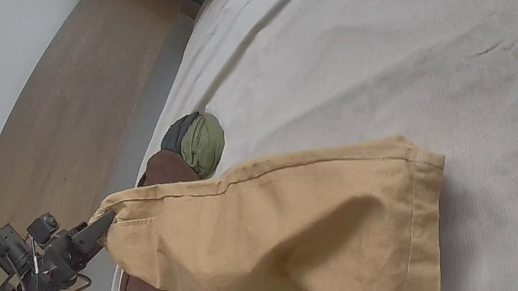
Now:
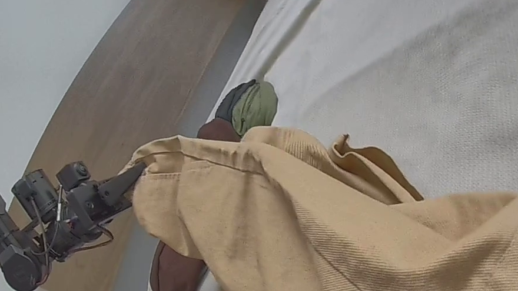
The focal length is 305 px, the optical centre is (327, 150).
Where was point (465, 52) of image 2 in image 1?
[382, 108]
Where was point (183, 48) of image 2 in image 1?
[116, 75]
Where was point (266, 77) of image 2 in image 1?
[208, 108]
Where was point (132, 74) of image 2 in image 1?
[67, 105]
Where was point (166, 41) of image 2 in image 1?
[99, 69]
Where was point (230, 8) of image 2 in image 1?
[159, 31]
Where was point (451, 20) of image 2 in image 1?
[371, 80]
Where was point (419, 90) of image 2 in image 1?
[350, 136]
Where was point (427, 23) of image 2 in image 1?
[353, 79]
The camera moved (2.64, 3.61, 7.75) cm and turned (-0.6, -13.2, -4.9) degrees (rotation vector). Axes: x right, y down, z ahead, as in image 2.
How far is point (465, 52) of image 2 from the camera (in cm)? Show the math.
In image 1: (382, 108)
Lens distortion: too large to triangulate
Estimated depth ≈ 21.3 cm
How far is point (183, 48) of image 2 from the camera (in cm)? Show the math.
In image 1: (116, 75)
Lens distortion: too large to triangulate
Estimated depth ≈ 105.4 cm
